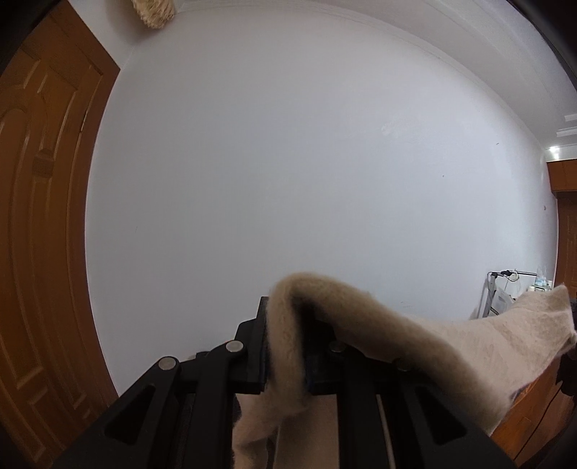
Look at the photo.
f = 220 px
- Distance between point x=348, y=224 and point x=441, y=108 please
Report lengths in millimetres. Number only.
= 697
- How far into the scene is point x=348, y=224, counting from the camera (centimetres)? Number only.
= 74.0
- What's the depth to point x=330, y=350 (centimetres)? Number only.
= 7.6
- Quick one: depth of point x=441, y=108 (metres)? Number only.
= 0.652
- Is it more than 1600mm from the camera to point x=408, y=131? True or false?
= false
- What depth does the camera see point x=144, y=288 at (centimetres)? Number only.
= 70.1
